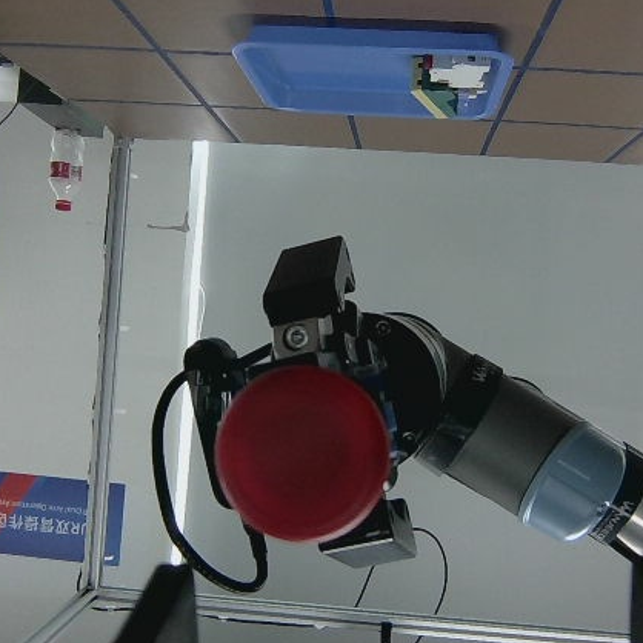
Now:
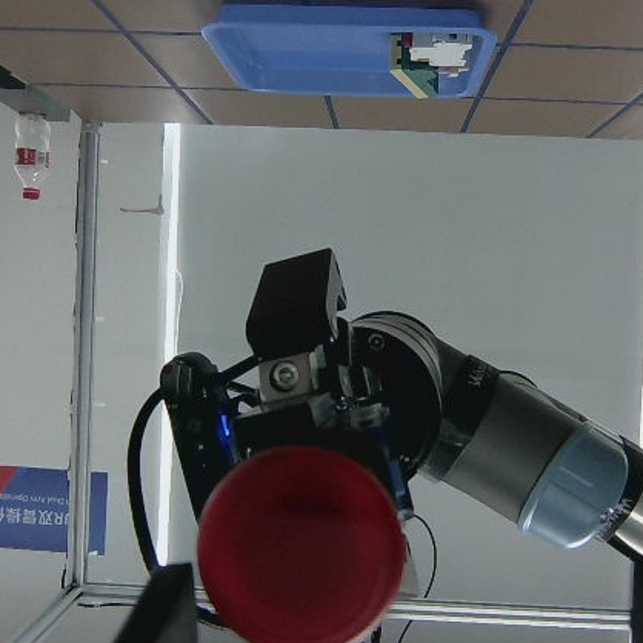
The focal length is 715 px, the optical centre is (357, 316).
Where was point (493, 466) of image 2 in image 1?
[494, 456]
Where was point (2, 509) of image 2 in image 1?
[20, 517]
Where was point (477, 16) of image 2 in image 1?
[495, 40]
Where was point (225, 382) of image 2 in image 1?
moved
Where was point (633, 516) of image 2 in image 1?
[633, 519]
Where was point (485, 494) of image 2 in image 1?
[486, 484]
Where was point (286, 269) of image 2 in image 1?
[300, 254]
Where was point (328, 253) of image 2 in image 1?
[338, 239]
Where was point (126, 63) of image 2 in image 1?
[159, 81]
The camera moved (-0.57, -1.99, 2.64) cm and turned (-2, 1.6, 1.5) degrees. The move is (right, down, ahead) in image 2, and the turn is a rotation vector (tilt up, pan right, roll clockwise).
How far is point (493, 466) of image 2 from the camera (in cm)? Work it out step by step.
In image 1: (494, 456)
Lens distortion: small
Without the rotation = (494, 456) rotated by (2, -1.6, -1.5) degrees = (476, 426)
Disparity in y = 426 - 466 = -40 px
Pixels from centre = 426 - 316 = 110 px
Depth = (focal length * move down - pixels from centre * move ahead) / disparity = (715 * (-1.99) - 110 * 2.64) / (-40) = (-1422.85 - 290.4) / (-40) = -1713.25 / (-40) = 42.8 cm
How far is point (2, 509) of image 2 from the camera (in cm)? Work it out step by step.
In image 1: (20, 517)
Lens distortion: small
Without the rotation = (20, 517) rotated by (2, -1.6, -1.5) degrees = (4, 502)
Disparity in y = 502 - 509 = -7 px, too small to triangulate
Estimated depth: about 249.5 cm
